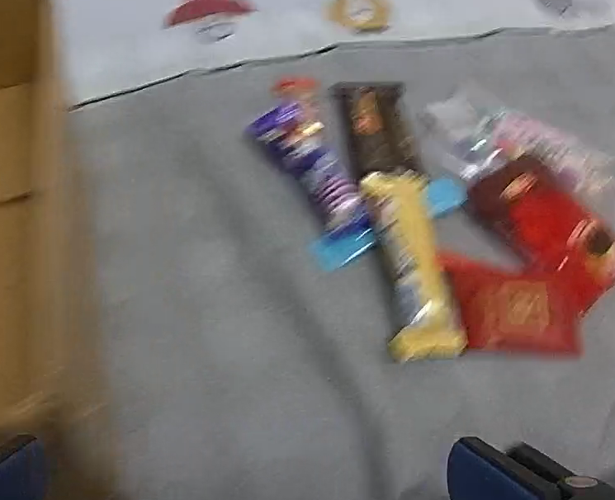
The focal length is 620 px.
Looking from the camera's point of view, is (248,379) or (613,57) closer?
(248,379)

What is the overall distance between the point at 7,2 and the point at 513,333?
40.3cm

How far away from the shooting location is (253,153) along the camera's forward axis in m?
0.436

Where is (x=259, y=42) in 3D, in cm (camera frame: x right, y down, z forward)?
(-3.9, -18.0, 51.3)

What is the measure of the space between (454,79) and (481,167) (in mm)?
107

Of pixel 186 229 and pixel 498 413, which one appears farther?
pixel 186 229

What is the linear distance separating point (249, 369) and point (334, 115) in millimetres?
223

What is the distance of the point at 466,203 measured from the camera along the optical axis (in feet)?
1.376

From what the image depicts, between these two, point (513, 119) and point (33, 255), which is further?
point (513, 119)

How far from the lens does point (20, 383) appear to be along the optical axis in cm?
29.2

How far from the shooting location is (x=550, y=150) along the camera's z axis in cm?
45.0

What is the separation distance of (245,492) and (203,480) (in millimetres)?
22

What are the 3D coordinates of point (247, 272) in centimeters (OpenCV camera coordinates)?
(-3.6, 1.4, 37.2)

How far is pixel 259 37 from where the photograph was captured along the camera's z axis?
0.515 meters

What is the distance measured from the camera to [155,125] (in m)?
0.452

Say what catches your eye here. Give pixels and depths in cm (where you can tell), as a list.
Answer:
- red bag (558, 223): 39.5 cm
- purple packet (310, 157): 41.3 cm
- dark bar (376, 128): 44.4 cm
- yellow bar (413, 272): 36.0 cm
- red flat packet (513, 313): 36.0 cm
- clear packet (508, 140)

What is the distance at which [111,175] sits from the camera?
1.383ft

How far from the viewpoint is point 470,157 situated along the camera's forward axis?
1.468ft
